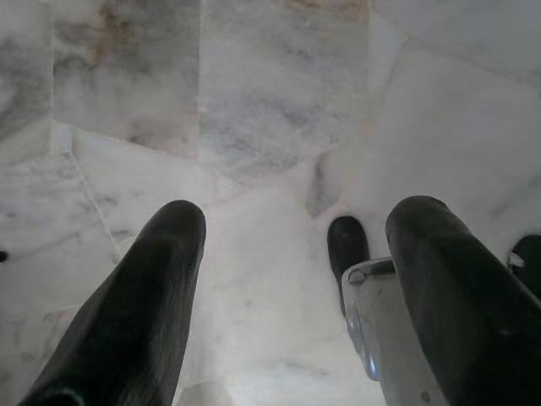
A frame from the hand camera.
- Give me the depth of the spot at pixel (359, 42). Report lengths in centimeters. Digits only.
= 59.7
- Give me the depth of the spot at pixel (428, 128). Report lengths in centimeters. Digits only.
= 59.2
- Give me the depth of the spot at pixel (338, 230). Report lengths in centimeters. Digits only.
= 60.6
- Give me the depth of the spot at pixel (482, 250). Report lengths in centimeters. Digits only.
= 7.5
- Give me the depth of the spot at pixel (330, 34). Report lengths in centimeters. Digits only.
= 60.2
- Give me the depth of the spot at pixel (70, 258). Report lengths in centimeters. Digits only.
= 67.6
- What distance is the spot at pixel (370, 94) from the camera at? Report lengths in centimeters. Digits only.
= 60.0
